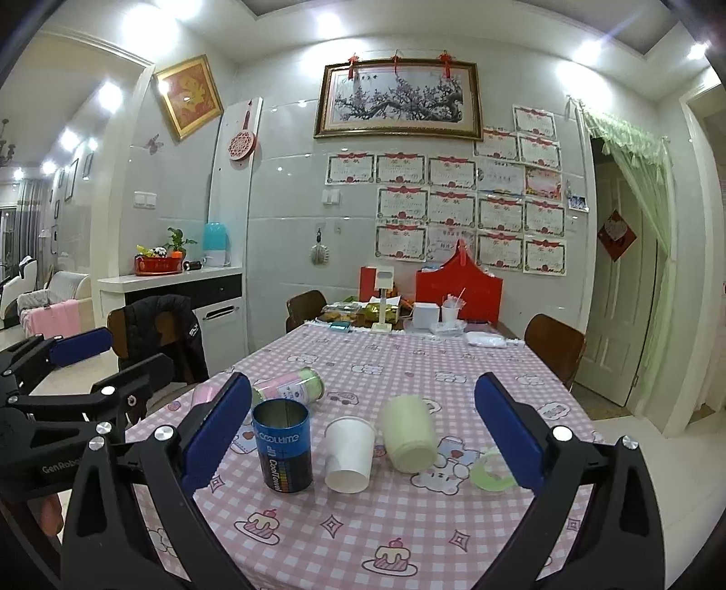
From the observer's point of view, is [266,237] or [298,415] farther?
[266,237]

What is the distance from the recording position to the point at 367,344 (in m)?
0.857

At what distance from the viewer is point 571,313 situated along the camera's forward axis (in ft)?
4.188

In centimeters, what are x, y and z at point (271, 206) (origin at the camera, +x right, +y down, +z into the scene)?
(-55.0, -54.9, 159.0)

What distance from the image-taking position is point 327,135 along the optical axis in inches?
56.23

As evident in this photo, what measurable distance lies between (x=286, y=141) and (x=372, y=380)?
153.7 centimetres

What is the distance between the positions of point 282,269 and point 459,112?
1.381 metres

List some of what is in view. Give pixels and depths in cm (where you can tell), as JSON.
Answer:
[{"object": "pink checked table", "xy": [408, 535], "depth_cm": 21.9}, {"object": "blue tin cup", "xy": [284, 446], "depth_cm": 25.6}, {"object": "green tape ring", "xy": [492, 472]}, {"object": "white paper cup", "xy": [348, 454], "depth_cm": 29.4}, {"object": "pale green cup", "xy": [408, 433], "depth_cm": 32.5}, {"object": "pink-green canister", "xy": [290, 386], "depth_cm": 44.7}]

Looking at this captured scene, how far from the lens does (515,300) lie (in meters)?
1.351

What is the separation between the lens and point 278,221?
5.223 ft

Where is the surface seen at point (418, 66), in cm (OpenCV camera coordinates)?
(34.4, -138.5, 123.8)

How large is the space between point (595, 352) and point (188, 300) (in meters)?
2.869

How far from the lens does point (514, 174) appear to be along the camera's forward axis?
1248 millimetres

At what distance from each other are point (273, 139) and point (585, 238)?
197.9 centimetres

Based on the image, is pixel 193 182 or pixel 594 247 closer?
pixel 594 247

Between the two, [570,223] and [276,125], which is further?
[276,125]

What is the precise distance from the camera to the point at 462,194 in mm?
1337

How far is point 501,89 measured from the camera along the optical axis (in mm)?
1162
